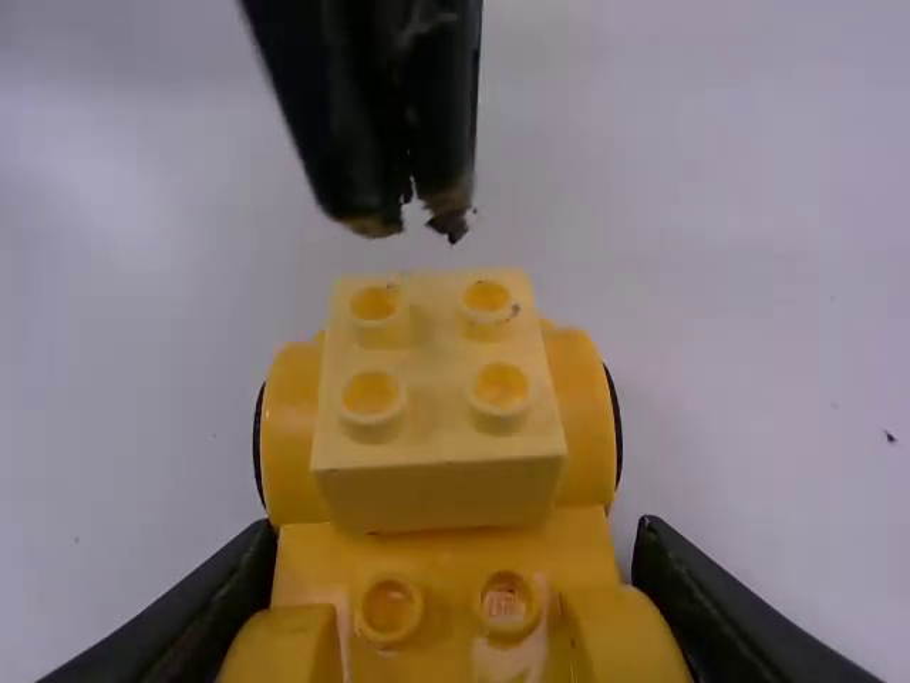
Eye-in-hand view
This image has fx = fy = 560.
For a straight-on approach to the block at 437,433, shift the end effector 0.3 cm left and 3.1 cm up.
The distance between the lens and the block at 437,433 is 7.2 cm.
